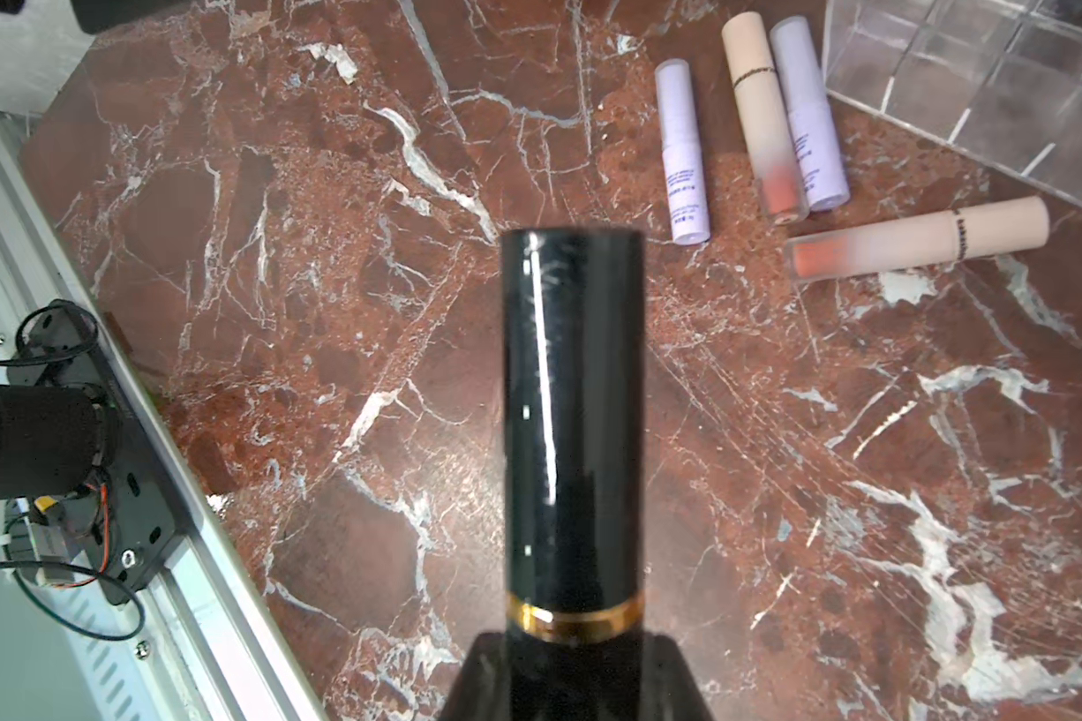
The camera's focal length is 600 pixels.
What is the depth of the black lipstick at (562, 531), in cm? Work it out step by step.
True size ≈ 1.9 cm
Edges: (504, 531), (641, 531)
Size in pixels = 641 − 504 = 137 px
Distance from the camera = focal length × true size ÷ size in pixels = 600 × 1.9 ÷ 137 = 8.3 cm
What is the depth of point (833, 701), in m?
0.236
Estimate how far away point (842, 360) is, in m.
0.252
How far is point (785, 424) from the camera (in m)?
0.256
